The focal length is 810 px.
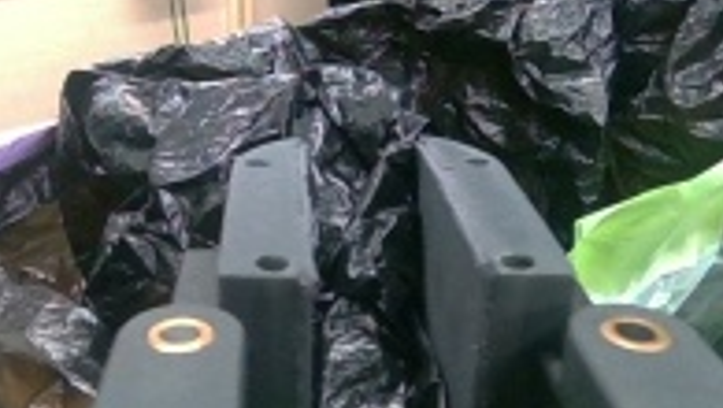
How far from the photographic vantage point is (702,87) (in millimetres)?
209

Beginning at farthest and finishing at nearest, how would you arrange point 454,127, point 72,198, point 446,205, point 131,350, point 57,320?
point 454,127, point 72,198, point 57,320, point 446,205, point 131,350

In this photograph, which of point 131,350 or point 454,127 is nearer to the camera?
point 131,350

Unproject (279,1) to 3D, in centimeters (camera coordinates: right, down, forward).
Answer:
(-18.0, -44.1, 173.0)

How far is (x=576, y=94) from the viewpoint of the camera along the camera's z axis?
205 mm

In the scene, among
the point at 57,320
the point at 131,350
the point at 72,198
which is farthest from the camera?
the point at 72,198

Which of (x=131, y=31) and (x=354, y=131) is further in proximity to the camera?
(x=131, y=31)

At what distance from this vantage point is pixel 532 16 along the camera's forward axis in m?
0.21

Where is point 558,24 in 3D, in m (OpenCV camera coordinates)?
(0.051, -0.047, 0.214)

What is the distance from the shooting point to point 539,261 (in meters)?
0.09

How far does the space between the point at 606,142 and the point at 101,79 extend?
0.406 ft

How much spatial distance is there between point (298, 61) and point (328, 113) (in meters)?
0.02

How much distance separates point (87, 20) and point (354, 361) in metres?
1.49

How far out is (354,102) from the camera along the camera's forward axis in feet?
0.61

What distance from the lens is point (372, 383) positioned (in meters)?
0.12

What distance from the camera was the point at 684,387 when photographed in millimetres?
70

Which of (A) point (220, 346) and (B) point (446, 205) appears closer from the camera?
(A) point (220, 346)

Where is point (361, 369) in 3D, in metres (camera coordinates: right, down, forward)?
(0.000, 0.024, 0.119)

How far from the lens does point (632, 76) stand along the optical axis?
0.22m

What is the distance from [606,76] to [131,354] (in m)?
0.17

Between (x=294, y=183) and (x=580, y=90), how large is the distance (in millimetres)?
119

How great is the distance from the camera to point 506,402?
8.7cm
